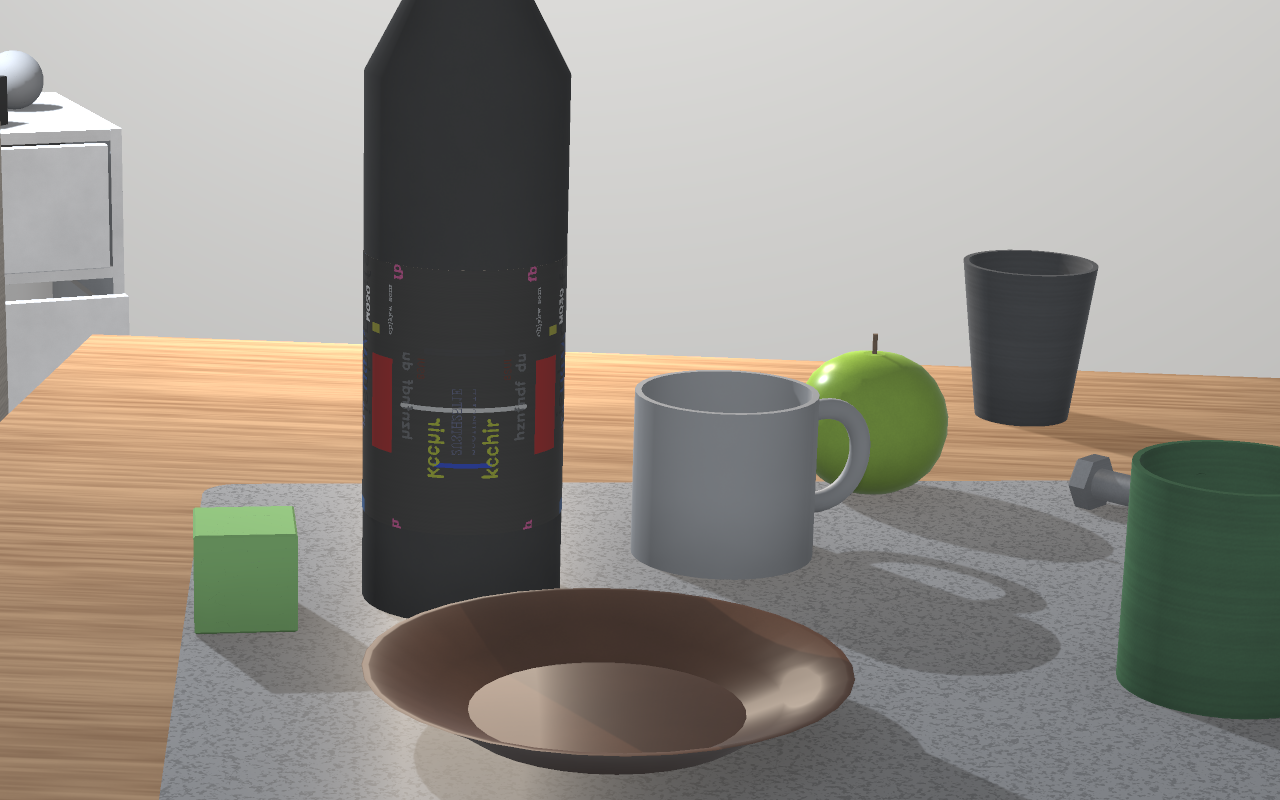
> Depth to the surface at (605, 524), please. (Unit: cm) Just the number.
133
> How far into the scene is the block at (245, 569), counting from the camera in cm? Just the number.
115
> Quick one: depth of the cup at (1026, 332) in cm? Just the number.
152
